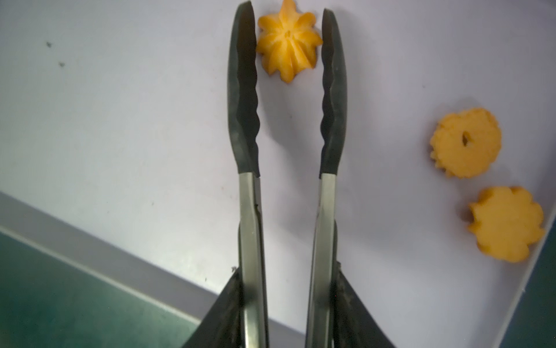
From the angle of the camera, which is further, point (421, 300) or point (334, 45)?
point (421, 300)

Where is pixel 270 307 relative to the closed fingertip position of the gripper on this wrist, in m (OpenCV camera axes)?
(-0.011, 0.036, 0.037)

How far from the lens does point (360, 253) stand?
13.2cm

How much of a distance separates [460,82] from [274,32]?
127 mm

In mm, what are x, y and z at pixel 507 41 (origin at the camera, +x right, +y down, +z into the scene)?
(150, -81, 131)

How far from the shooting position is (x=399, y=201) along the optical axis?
13.2 centimetres

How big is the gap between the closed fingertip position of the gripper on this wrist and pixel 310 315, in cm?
2.2

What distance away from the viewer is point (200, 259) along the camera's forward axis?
13.1 cm

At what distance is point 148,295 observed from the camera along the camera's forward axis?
0.394 feet

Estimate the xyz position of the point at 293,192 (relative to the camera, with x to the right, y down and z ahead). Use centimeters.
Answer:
(0.6, 1.4, 13.2)

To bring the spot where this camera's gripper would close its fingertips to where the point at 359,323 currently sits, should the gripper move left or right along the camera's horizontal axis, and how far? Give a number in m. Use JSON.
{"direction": "right", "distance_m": 0.022}

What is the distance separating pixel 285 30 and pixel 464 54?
0.398 ft

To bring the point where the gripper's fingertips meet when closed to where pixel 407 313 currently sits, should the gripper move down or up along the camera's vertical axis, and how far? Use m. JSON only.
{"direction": "down", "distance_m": 0.040}

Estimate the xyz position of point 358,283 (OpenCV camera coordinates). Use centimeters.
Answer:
(5.0, 7.1, 13.2)

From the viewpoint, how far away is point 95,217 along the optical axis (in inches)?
5.13

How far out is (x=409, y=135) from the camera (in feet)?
0.432

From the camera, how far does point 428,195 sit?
0.433 feet

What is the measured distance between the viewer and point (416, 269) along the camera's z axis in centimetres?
13.2

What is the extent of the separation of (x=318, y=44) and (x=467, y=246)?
6.35 inches

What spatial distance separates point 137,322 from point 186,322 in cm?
3.4

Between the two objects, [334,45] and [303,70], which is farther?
[303,70]

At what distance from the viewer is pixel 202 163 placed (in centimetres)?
13.1

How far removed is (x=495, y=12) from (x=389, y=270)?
0.178m

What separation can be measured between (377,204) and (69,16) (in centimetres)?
23.7
